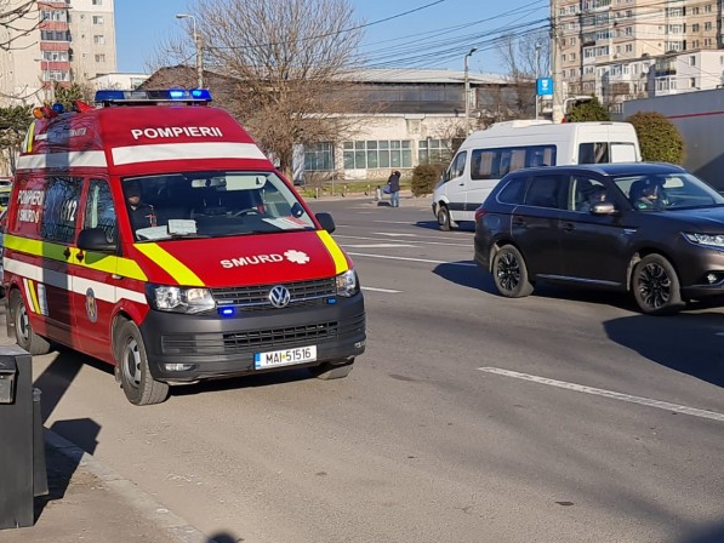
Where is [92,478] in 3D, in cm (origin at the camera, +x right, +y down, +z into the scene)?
(-165, 127, 710)

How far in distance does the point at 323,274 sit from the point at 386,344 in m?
3.10

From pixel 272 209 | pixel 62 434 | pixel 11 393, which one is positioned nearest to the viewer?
pixel 11 393

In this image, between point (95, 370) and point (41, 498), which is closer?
point (41, 498)

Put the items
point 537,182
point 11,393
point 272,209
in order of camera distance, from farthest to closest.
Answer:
point 537,182, point 272,209, point 11,393

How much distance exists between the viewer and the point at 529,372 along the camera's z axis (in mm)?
10476

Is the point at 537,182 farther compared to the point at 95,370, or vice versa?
the point at 537,182

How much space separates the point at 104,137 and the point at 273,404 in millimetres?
2847

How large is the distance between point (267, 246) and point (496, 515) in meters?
3.75

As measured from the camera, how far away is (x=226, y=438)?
27.6ft

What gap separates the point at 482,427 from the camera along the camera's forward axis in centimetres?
846

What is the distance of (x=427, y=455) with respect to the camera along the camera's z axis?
7.74m

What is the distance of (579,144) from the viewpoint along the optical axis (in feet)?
80.4

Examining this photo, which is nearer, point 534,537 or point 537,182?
point 534,537

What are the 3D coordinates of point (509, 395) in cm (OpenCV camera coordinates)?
(122, 102, 951)

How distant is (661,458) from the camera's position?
7460 millimetres

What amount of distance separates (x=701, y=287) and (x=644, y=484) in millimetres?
6620

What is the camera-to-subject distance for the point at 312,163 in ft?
250

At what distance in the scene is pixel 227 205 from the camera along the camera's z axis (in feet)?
33.0

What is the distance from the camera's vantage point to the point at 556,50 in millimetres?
40253

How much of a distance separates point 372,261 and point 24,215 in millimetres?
10583

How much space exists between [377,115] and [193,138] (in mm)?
64925

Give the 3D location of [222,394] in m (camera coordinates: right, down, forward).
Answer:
(-1.20, 1.06, 9.96)
